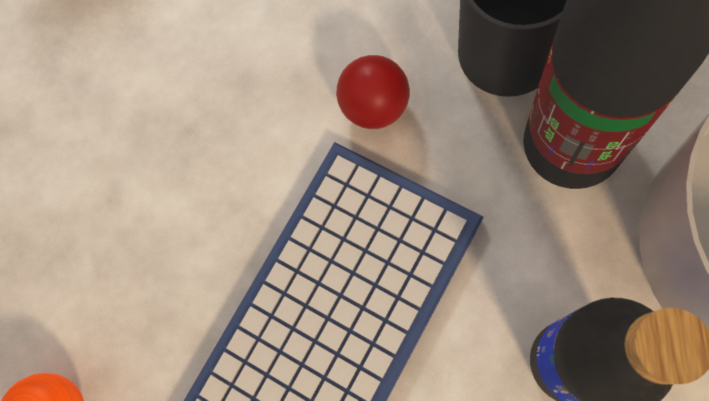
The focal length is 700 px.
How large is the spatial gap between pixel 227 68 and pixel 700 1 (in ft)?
1.26

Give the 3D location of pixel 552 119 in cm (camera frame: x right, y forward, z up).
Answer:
(12.5, 44.3, 5.1)

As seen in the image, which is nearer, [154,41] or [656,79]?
[656,79]

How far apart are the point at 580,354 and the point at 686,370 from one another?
0.259ft

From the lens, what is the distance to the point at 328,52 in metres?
0.59

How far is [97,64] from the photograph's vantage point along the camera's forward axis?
61.1 centimetres

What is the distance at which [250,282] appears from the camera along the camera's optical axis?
54.6 centimetres

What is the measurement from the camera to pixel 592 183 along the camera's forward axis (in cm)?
52.2

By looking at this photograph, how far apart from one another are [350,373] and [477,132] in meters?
0.21

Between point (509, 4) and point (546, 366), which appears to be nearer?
point (546, 366)

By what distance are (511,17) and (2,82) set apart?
442 millimetres

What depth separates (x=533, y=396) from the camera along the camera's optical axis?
0.50 meters

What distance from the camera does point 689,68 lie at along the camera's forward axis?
349mm

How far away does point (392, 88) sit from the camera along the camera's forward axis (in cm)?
51.8

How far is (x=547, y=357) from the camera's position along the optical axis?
0.42 m

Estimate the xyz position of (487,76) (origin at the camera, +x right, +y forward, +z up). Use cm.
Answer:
(10.1, 53.4, 9.4)
